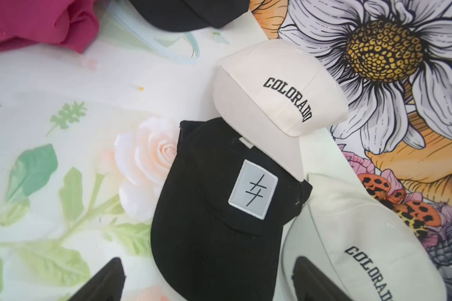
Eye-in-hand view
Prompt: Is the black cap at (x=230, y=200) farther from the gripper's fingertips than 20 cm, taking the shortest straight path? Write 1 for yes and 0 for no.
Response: 0

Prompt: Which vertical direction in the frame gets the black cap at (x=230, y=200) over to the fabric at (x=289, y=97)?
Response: up

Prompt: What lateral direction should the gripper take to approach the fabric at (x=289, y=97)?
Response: right

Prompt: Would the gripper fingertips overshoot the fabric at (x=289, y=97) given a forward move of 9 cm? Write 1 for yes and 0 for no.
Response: 0

